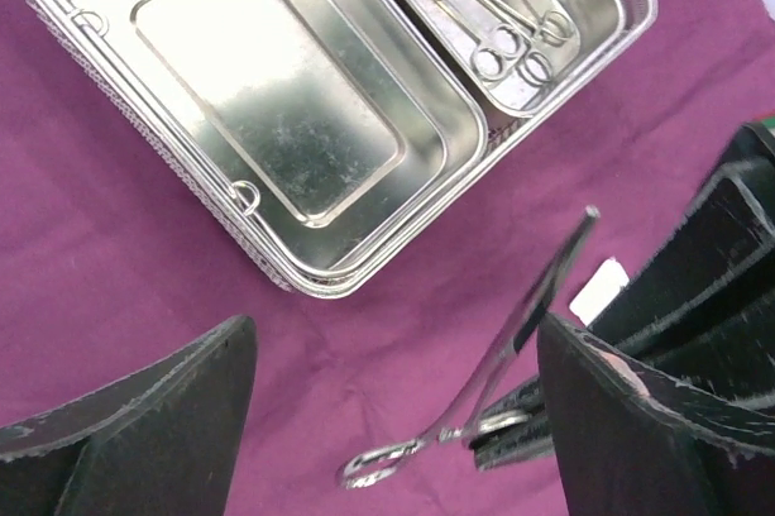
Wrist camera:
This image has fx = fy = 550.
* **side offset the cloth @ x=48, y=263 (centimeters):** left by 19
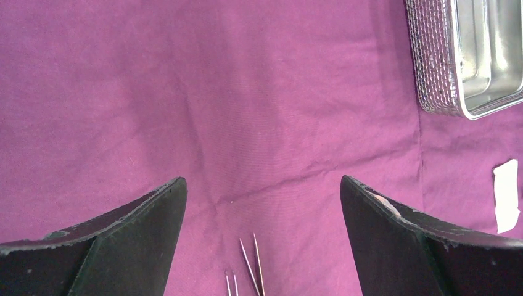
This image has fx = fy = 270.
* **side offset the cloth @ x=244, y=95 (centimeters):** left by 2
